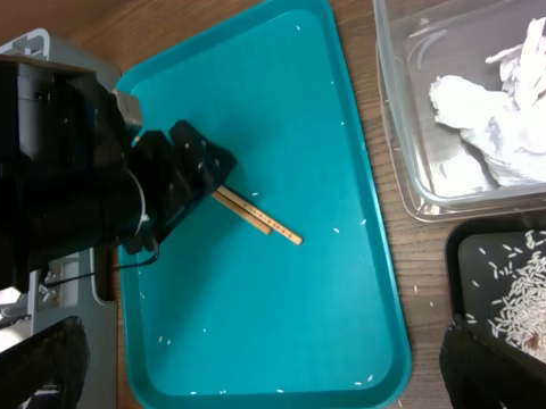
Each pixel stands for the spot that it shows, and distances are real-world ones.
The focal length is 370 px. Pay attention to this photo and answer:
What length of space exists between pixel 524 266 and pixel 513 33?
19.0 cm

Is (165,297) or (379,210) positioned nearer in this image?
(379,210)

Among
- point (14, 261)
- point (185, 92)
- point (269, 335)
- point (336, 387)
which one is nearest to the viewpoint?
point (14, 261)

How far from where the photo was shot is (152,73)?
18.44 inches

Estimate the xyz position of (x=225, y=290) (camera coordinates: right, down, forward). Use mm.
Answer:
(-49, 90, 385)

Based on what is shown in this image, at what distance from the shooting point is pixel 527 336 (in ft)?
0.90

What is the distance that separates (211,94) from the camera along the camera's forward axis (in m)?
0.43

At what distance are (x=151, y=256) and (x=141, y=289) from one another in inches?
1.74

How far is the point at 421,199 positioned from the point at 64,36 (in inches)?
23.02

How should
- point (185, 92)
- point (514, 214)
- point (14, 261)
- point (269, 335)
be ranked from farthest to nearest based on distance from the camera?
point (185, 92), point (269, 335), point (514, 214), point (14, 261)

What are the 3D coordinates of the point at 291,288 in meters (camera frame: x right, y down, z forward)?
(0.018, 0.080, 0.356)

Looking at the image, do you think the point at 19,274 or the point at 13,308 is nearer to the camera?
the point at 19,274

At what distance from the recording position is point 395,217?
32.9 cm

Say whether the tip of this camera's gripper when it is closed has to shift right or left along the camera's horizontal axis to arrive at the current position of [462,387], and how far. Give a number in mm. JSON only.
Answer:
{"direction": "right", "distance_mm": 47}

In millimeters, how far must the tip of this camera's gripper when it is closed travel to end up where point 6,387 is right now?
54

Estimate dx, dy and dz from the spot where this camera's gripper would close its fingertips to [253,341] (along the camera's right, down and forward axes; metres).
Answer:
(-0.017, 0.101, 0.270)

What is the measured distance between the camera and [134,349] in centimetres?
41.4

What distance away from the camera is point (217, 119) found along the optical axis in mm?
419

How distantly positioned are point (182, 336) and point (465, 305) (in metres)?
0.28

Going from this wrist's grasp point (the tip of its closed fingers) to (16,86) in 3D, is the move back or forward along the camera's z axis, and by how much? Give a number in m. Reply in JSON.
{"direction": "forward", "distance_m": 0.091}

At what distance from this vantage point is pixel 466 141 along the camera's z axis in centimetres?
30.8

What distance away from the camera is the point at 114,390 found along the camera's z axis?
0.43 m

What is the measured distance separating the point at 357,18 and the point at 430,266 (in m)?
0.25

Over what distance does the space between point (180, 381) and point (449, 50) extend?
1.373 ft

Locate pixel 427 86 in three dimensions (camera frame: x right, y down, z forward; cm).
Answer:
(13.6, -10.4, 32.8)

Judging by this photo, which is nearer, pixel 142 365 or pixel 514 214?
pixel 514 214

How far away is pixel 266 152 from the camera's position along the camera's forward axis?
1.270ft
